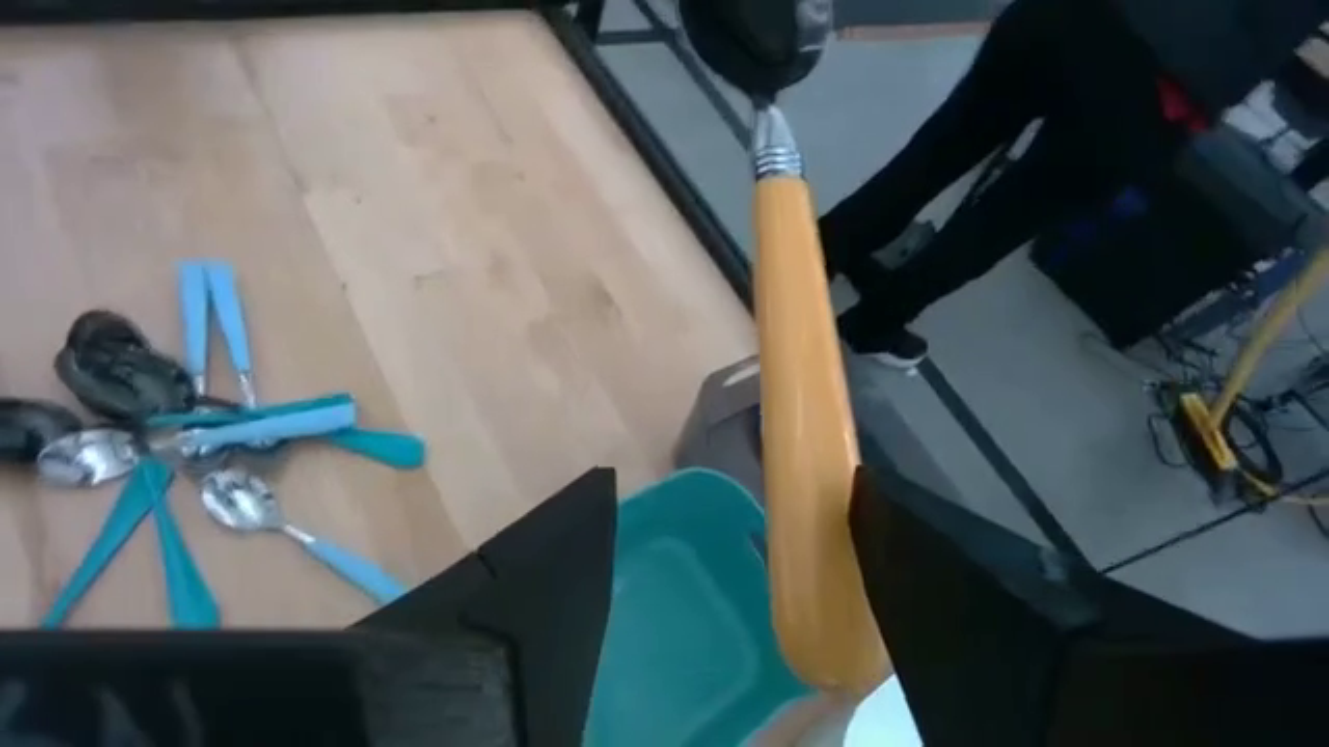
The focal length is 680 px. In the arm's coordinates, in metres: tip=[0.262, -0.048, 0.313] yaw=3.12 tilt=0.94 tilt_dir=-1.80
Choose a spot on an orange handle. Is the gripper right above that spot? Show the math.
Orange handle: pixel (800, 374)
Where the gripper would land: (519, 706)
Gap right in the image: about 0.011 m
Gap up in the image: about 0.020 m
Image right, in the arm's axes = (cos(yaw), sin(yaw)) = (cos(3.12), sin(3.12)) = (-1.000, 0.022)
Image up, in the arm's axes = (-sin(yaw), cos(yaw)) = (-0.022, -1.000)
Move = gap right * image right + gap up * image up = 0.011 * (-1.000, 0.022) + 0.020 * (-0.022, -1.000) = (-0.011, -0.020) m
New position = tip + move = (0.262, -0.048) + (-0.011, -0.020) = (0.251, -0.068) m
Distance to move = sqrt((-0.011)^2 + (-0.020)^2) = 0.023 m
Lined up (within 0.02 m)? 0.023 >= 0.02, so no
